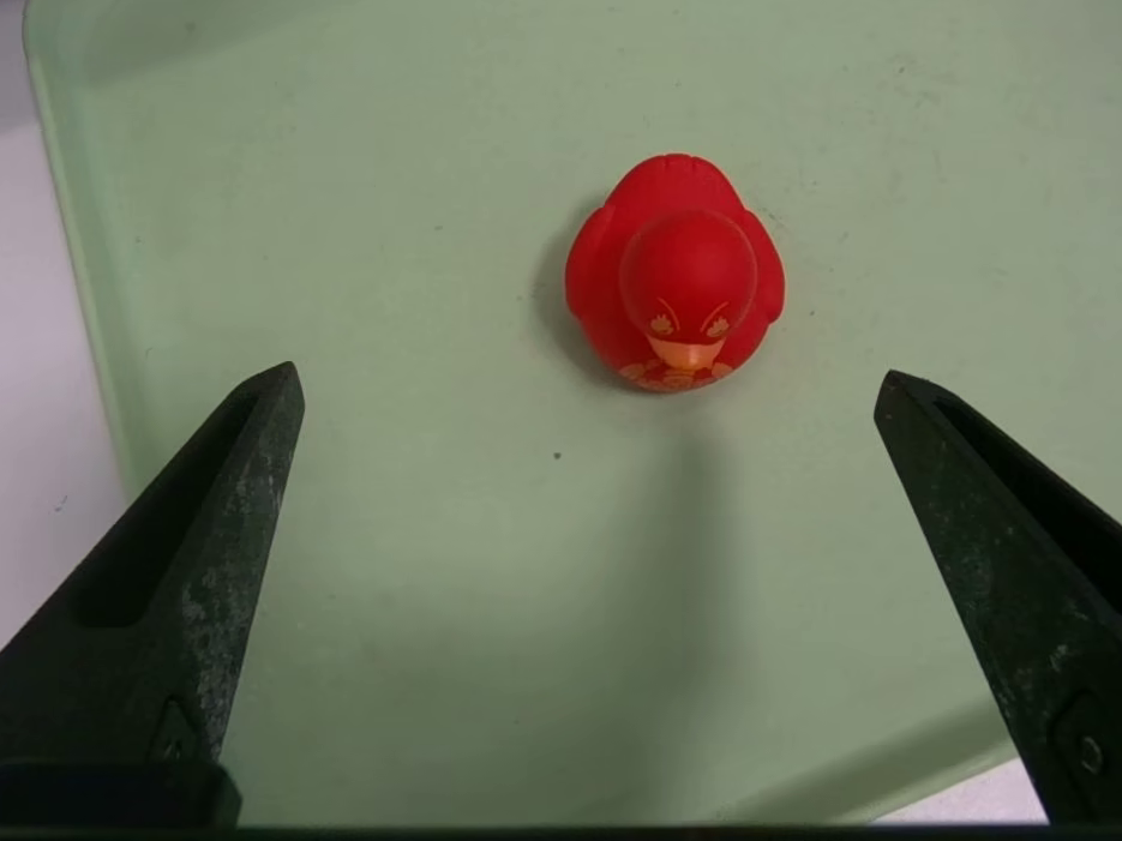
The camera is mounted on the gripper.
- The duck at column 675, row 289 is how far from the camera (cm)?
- It's 14.0cm away.
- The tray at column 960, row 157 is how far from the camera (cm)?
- It's 19.3cm away.
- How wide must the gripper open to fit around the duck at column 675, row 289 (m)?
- I'd estimate 0.045m.
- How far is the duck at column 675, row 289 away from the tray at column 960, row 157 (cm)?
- Roughly 10.6cm.
